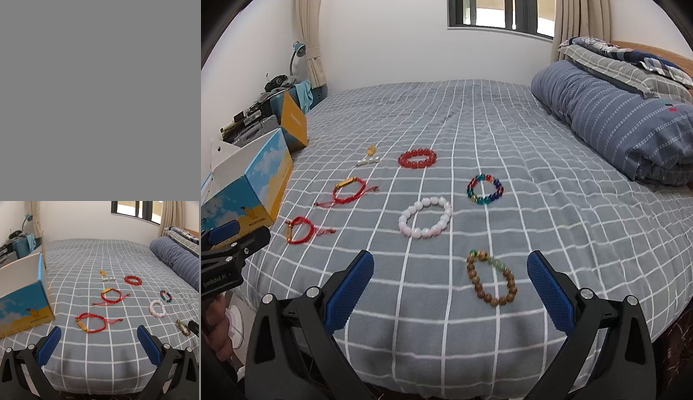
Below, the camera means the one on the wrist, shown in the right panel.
Find out if the small gold charm at (370, 150) is farther than 7 inches from the camera

yes

Which is at a greater distance from the camera, the spot at pixel (359, 102) or the spot at pixel (337, 286)?

the spot at pixel (359, 102)

More than 3.2 inches between the camera and the spot at pixel (391, 312)?

yes

